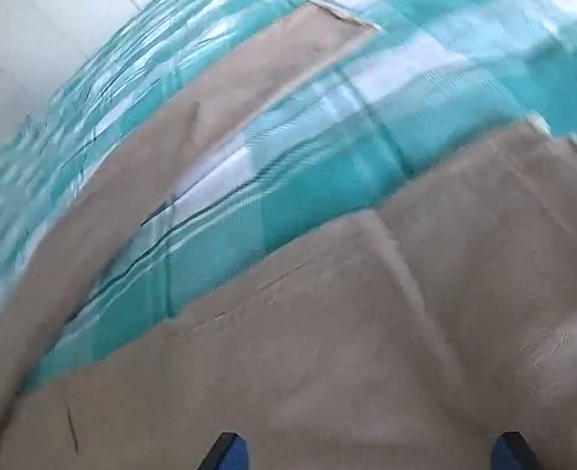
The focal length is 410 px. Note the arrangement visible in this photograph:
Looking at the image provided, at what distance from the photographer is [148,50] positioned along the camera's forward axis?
89.5 cm

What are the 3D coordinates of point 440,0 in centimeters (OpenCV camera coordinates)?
(14.4, -26.5, 36.6)

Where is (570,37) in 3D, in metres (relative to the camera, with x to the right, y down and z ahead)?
(0.214, -0.183, 0.248)

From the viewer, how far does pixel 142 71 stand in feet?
2.621

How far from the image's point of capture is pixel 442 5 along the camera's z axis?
359mm

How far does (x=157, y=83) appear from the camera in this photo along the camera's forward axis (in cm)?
67.0

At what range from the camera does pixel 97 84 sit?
105.3 centimetres

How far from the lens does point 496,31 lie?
29.7cm

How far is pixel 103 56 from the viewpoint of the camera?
1.337 m

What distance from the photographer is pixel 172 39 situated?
32.23 inches

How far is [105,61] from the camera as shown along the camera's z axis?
122.9 cm
